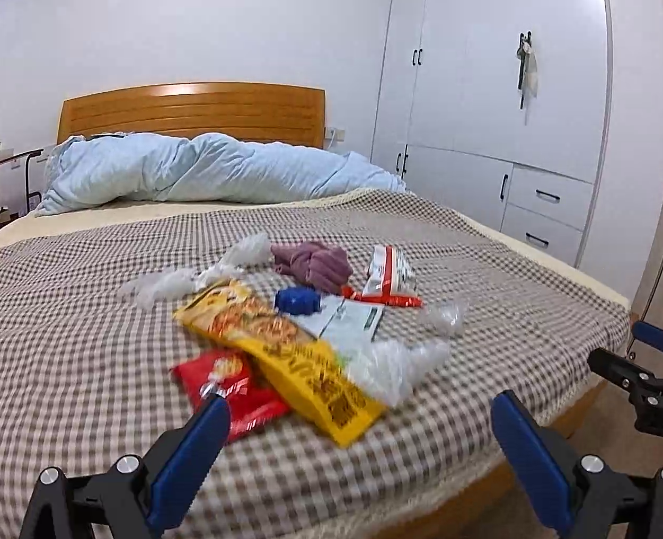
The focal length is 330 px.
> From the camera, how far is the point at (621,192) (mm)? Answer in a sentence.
The range from the camera to the point at (621,192) is 835 millimeters.
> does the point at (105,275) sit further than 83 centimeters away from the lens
no
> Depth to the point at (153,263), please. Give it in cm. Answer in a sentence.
The point at (153,263) sits 48.9 centimeters from the camera.
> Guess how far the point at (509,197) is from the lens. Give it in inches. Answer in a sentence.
Measured from the camera, the point at (509,197) is 52.8 inches away.
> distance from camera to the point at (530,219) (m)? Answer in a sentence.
The distance from the camera to the point at (530,219) is 1.251 meters.
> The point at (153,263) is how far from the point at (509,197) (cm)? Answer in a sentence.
The distance separating the point at (509,197) and the point at (153,263) is roughly 144.5 centimeters.
